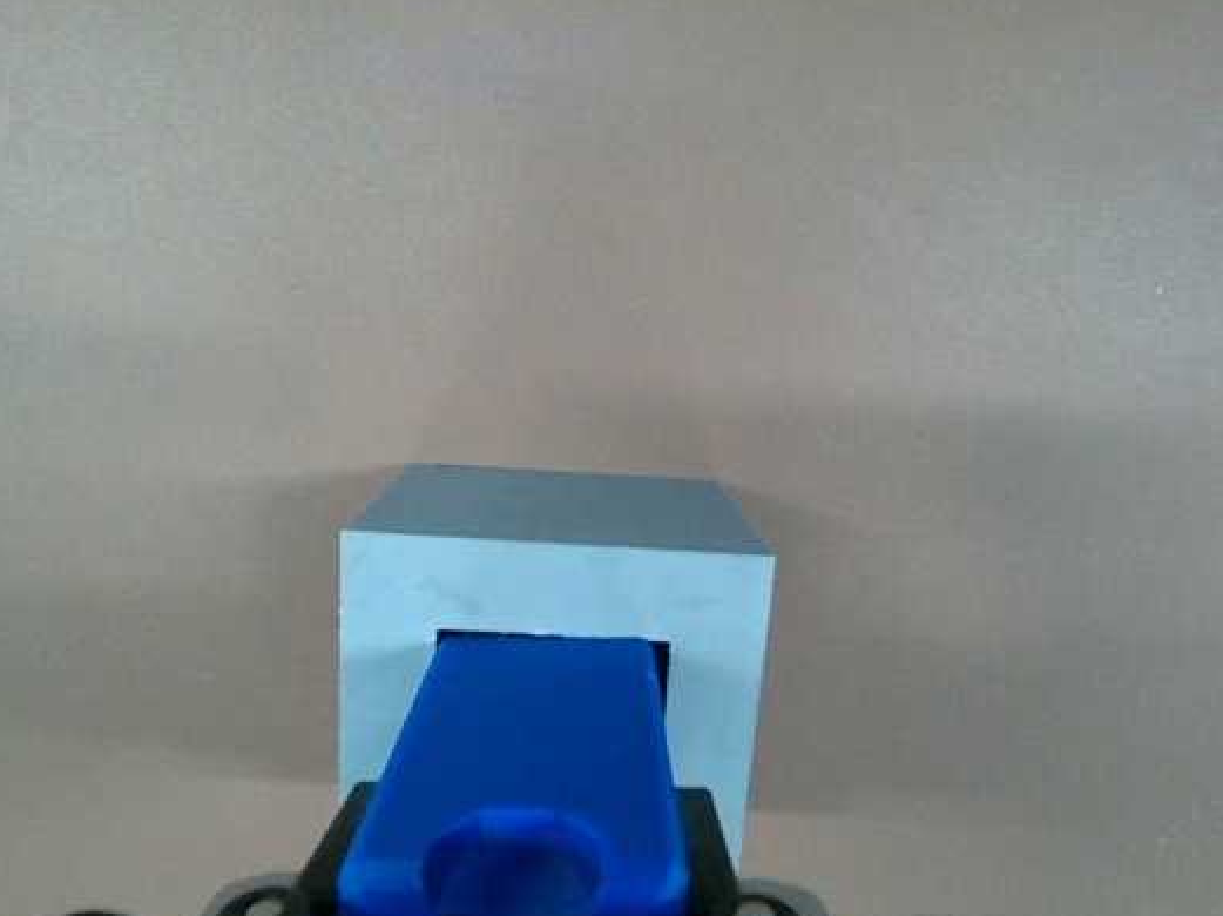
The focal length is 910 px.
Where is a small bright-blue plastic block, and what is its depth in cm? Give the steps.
Location: (515, 877)
Edge pixels: (350, 850), (684, 850)
Span in pixels = 684 - 350 = 334 px
True span ≈ 4.5 cm
Distance from the camera = focal length · true span / span in pixels = 910 · 4.5 / 334 = 12.3 cm
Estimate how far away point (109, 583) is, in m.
0.265
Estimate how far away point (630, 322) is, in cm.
25.4
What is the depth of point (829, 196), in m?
0.249
